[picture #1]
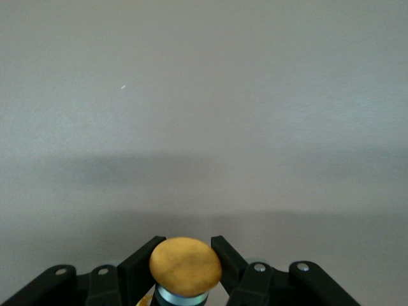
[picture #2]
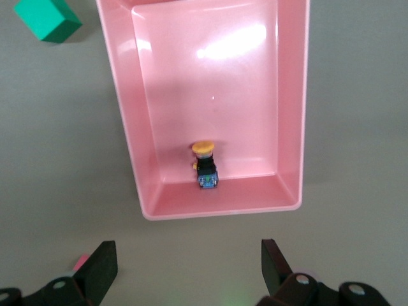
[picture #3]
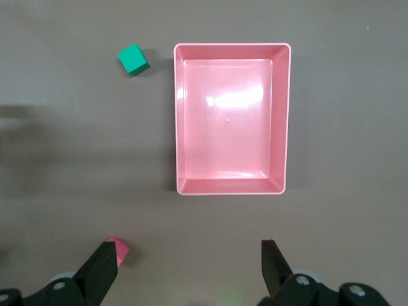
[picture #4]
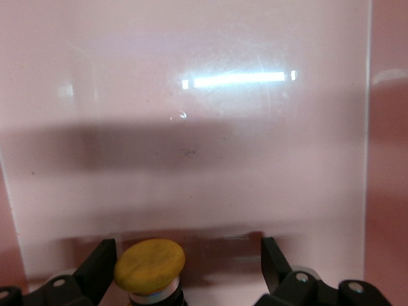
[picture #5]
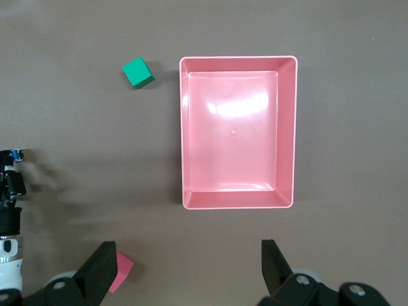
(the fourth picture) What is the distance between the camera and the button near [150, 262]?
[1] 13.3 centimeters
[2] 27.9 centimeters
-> 1
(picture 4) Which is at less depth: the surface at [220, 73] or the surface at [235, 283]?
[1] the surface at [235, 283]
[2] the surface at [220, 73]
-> 2
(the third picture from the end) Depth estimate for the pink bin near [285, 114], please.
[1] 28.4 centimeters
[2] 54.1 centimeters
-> 2
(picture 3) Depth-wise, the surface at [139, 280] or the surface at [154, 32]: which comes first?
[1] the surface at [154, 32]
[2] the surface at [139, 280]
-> 1
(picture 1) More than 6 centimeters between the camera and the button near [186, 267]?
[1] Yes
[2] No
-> 1
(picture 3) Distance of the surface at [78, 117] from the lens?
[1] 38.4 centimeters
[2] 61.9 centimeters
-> 2
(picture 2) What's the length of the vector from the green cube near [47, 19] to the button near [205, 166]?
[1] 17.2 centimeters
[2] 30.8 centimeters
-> 2
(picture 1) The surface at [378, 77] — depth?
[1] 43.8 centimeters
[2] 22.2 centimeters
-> 2
